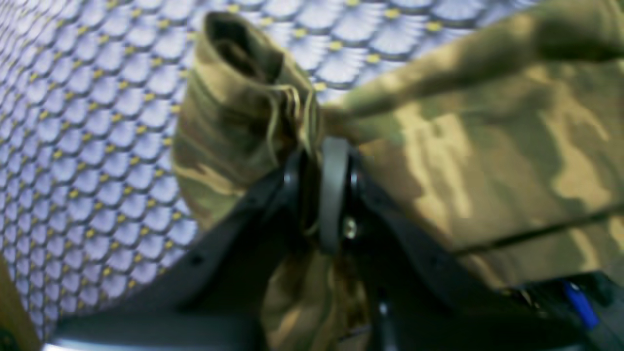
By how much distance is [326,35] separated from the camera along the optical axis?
0.572 ft

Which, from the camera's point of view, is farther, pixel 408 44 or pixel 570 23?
pixel 408 44

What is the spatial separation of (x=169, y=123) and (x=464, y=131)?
20.9 cm

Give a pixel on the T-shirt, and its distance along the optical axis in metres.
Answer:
(488, 160), 0.135 metres

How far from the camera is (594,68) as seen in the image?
0.401ft

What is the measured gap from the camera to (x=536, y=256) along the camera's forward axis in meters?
0.133

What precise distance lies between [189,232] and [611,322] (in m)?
0.283

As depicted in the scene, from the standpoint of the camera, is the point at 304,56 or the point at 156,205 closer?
the point at 304,56

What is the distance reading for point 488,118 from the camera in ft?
0.442

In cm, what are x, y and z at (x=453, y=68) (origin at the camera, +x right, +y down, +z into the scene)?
(6.8, -5.5, 13.2)

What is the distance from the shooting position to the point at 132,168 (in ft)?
0.742

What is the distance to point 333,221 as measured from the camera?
3.86 inches

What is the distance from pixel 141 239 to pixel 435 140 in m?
0.249

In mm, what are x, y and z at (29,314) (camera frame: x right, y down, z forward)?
(-320, 151, 287)

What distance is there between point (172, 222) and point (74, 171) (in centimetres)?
11.4

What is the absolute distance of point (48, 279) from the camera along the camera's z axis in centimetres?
27.1

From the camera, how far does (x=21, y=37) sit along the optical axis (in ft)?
0.778

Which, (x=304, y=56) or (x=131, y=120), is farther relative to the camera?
(x=131, y=120)
